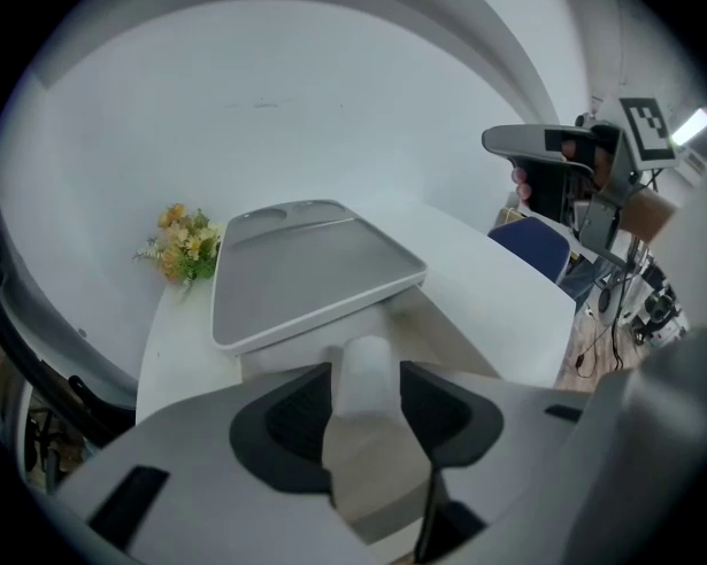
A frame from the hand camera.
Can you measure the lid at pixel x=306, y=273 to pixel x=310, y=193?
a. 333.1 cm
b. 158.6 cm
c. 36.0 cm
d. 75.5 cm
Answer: c.
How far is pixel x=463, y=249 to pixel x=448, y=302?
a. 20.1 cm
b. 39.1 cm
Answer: a.
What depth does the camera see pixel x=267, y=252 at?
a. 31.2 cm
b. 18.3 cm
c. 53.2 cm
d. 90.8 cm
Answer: b.
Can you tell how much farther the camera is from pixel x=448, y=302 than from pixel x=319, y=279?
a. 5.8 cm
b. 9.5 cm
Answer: b.
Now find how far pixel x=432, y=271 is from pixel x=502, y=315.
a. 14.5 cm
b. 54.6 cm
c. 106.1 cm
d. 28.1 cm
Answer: a.
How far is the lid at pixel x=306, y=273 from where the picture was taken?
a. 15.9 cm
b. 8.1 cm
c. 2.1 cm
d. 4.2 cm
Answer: a.
